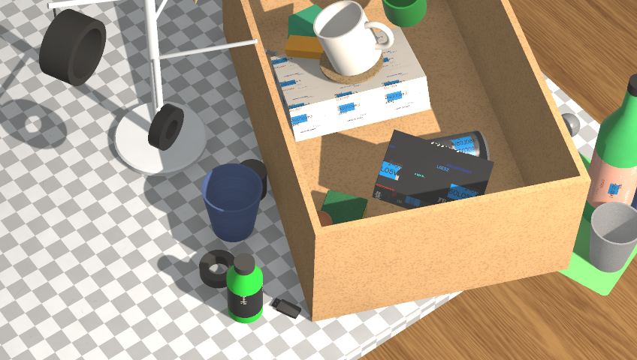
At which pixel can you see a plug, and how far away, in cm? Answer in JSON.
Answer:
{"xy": [286, 307], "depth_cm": 233.5}

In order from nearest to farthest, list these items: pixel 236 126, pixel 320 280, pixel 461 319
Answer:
1. pixel 320 280
2. pixel 236 126
3. pixel 461 319

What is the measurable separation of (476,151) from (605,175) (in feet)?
0.688

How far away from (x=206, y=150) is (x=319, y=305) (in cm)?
36.7

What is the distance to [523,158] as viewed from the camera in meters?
2.470

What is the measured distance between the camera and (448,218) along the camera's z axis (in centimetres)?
220.6

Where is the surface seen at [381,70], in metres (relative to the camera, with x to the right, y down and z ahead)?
(0.098, -0.168, 2.436)

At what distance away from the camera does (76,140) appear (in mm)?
2527

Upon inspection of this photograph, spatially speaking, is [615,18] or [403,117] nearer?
[403,117]

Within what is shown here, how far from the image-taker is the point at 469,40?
2638 millimetres

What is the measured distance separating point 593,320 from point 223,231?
1278 mm

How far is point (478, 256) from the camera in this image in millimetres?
2304

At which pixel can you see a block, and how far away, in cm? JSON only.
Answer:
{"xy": [303, 47], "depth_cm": 249.3}

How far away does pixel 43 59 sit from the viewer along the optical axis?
2218mm

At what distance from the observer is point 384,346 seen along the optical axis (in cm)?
335.6

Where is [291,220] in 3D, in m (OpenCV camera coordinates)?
(-0.039, 0.060, 2.335)

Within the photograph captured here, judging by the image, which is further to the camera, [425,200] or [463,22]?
[463,22]

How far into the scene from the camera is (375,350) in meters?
3.349

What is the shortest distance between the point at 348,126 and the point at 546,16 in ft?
5.412
